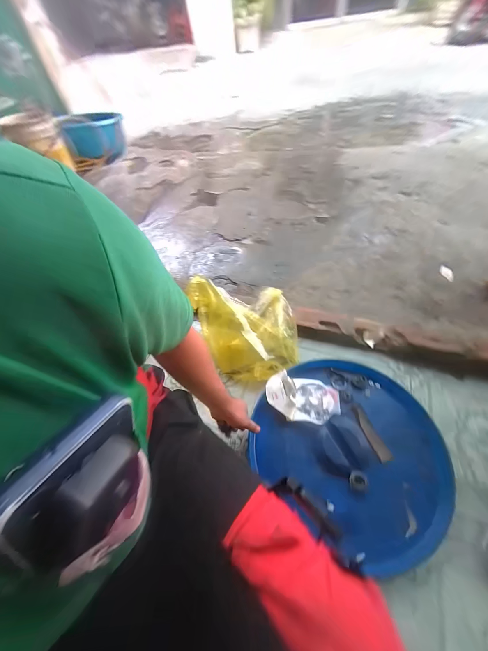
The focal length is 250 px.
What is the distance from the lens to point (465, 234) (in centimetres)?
96.3

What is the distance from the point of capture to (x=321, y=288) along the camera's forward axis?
90.6 cm

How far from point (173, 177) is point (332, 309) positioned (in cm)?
121.5

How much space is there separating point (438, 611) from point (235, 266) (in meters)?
1.040

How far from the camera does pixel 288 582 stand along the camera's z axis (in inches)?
7.07

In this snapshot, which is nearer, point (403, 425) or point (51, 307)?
point (51, 307)

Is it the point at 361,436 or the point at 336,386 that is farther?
the point at 336,386

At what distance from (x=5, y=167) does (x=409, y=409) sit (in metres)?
0.810

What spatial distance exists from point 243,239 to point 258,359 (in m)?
0.641

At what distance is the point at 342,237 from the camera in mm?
1080

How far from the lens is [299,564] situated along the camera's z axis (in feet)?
0.631

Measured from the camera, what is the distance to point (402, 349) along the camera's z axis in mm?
723

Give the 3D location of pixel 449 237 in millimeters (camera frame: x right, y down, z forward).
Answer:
(823, -353, 984)

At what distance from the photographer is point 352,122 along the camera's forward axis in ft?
7.109

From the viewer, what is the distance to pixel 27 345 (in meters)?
0.119

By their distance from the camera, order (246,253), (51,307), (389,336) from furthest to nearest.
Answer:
(246,253) > (389,336) > (51,307)

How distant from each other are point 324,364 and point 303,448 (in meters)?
0.244

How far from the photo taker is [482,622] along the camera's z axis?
1.438 feet

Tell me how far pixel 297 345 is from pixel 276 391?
17.6 cm

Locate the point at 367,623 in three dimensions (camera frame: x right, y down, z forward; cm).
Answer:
(8.7, 21.1, 17.4)

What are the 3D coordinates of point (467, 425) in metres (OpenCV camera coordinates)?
(0.566, 0.252, 0.621)

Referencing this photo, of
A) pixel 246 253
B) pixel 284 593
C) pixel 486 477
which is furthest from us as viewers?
pixel 246 253

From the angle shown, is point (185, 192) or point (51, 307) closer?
point (51, 307)
